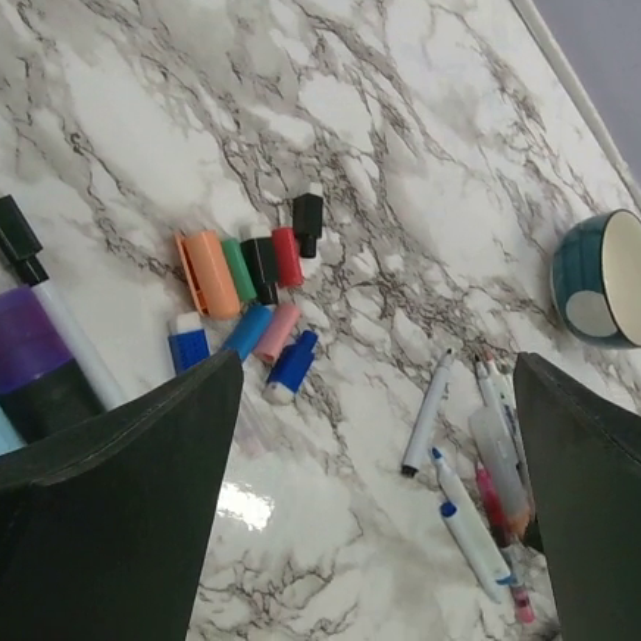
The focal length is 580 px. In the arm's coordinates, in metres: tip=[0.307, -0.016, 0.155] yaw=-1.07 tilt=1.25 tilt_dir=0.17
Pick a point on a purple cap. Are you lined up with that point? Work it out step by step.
Purple cap: at (13, 343)
Where the gripper would land, going straight down: (157, 395)
Gap right in the picture ≈ -0.059 m
Gap up in the picture ≈ 0.015 m
Picture right, in the arm's axes = (cos(yaw), sin(yaw)) = (cos(-1.07), sin(-1.07)) = (0.480, -0.877)
Picture up, in the arm's axes = (-sin(yaw), cos(yaw)) = (0.877, 0.480)
Move = gap right × picture right + gap up × picture up = -0.059 × (0.480, -0.877) + 0.015 × (0.877, 0.480) = (-0.015, 0.059) m
Target = tip + move = (0.307, -0.016) + (-0.015, 0.059) = (0.292, 0.043) m
Distance to move = √((-0.015)² + 0.059²) = 0.061 m
Lined up (within 0.02 m)? 0.061 ≥ 0.02, so no
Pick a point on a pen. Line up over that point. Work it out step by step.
Pen: at (419, 441)
Where the gripper would land, going straight down: (157, 395)
Gap right in the picture ≈ 0.155 m
Gap up in the picture ≈ -0.020 m
Picture right, in the arm's axes = (cos(yaw), sin(yaw)) = (cos(-1.07), sin(-1.07)) = (0.480, -0.877)
Picture up, in the arm's axes = (-sin(yaw), cos(yaw)) = (0.877, 0.480)
Move = gap right × picture right + gap up × picture up = 0.155 × (0.480, -0.877) + (-0.020) × (0.877, 0.480) = (0.057, -0.146) m
Target = tip + move = (0.307, -0.016) + (0.057, -0.146) = (0.364, -0.162) m
Distance to move = √(0.057² + (-0.146)²) = 0.157 m
Lined up before the move (within 0.02 m)? 0.157 ≥ 0.02, so no
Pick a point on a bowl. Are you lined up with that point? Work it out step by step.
Bowl: at (606, 266)
Where the gripper would land, going straight down: (157, 395)
Gap right in the picture ≈ 0.318 m
Gap up in the picture ≈ 0.111 m
Picture right, in the arm's axes = (cos(yaw), sin(yaw)) = (cos(-1.07), sin(-1.07)) = (0.480, -0.877)
Picture up, in the arm's axes = (-sin(yaw), cos(yaw)) = (0.877, 0.480)
Move = gap right × picture right + gap up × picture up = 0.318 × (0.480, -0.877) + 0.111 × (0.877, 0.480) = (0.250, -0.226) m
Target = tip + move = (0.307, -0.016) + (0.250, -0.226) = (0.557, -0.242) m
Distance to move = √(0.250² + (-0.226)²) = 0.337 m
Lined up (within 0.02 m)? 0.337 ≥ 0.02, so no
